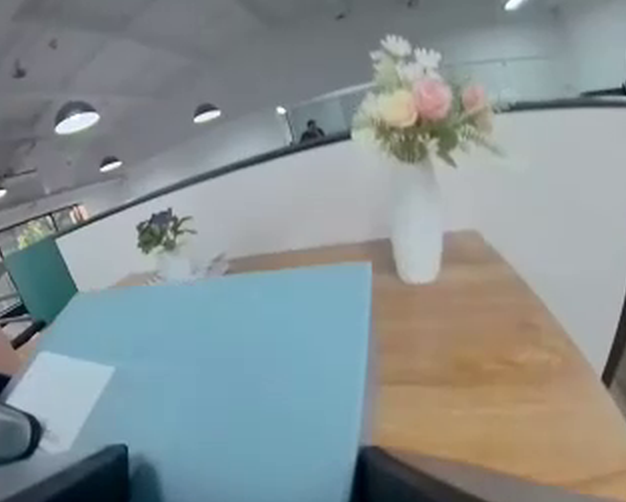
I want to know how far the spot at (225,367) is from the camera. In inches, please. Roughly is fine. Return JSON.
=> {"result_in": 4}
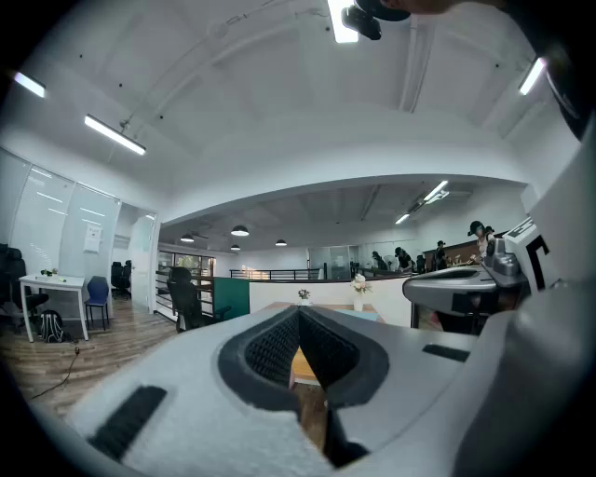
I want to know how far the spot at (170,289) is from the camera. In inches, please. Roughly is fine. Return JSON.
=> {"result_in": 43}
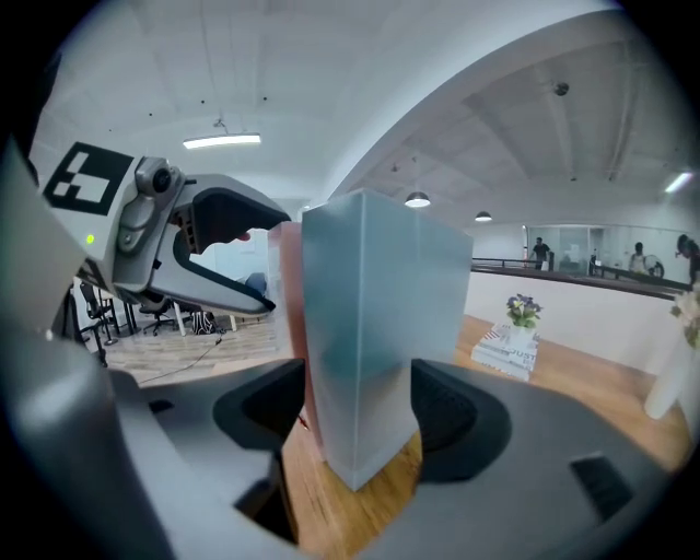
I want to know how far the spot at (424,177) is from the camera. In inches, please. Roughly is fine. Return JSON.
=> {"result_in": 153}
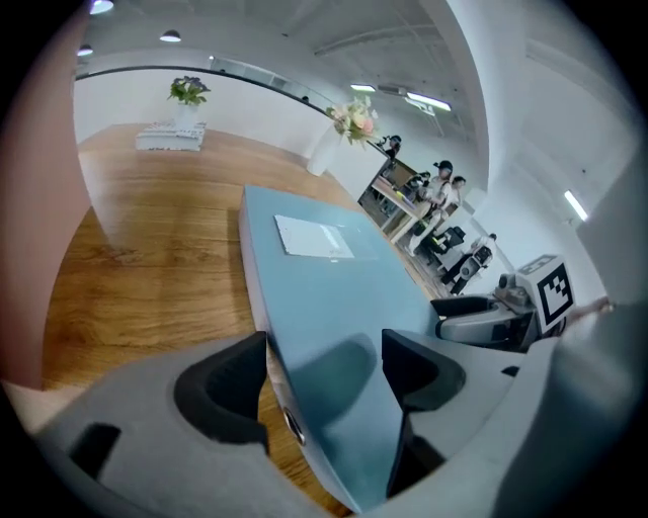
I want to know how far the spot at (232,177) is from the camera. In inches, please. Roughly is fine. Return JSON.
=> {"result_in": 11}
